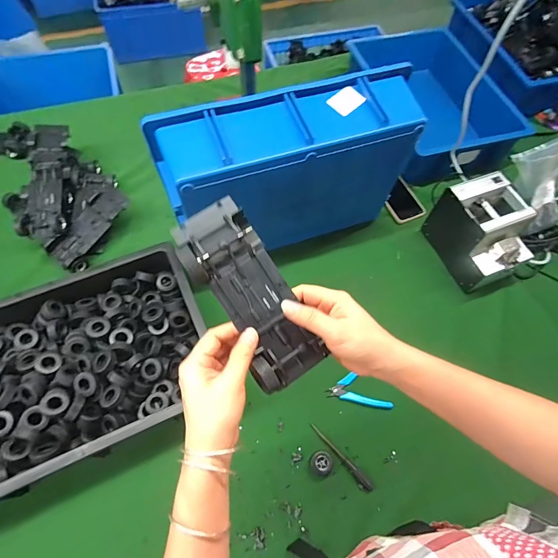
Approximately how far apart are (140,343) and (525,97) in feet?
3.960

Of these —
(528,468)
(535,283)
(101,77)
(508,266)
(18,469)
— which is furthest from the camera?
(101,77)

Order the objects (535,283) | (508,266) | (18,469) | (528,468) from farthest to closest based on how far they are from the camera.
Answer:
(535,283)
(508,266)
(18,469)
(528,468)

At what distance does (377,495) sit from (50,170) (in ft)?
2.927

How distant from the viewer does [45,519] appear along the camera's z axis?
1.760ft

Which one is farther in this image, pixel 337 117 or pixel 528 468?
pixel 337 117

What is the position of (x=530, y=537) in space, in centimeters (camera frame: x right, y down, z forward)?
(17.3, 17.9, 22.5)

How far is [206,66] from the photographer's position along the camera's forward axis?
1.574 m

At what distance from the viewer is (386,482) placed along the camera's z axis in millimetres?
561

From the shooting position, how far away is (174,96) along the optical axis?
3.369 feet

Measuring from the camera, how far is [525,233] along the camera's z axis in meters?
0.804

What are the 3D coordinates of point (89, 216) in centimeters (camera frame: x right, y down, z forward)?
(-40.1, -12.9, 74.7)

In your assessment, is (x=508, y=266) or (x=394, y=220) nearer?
(x=508, y=266)

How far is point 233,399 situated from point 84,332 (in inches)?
16.04

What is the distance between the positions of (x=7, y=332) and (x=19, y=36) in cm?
156.8

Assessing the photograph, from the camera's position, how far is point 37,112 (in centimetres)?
94.7

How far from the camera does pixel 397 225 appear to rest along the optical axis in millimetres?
820

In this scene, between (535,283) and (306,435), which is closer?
(306,435)

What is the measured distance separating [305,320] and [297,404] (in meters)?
0.346

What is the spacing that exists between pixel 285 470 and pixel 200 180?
1.577 feet

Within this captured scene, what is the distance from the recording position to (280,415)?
0.606 metres

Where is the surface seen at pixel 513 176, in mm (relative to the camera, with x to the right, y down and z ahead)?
(508, -219, 745)

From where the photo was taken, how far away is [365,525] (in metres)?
0.529
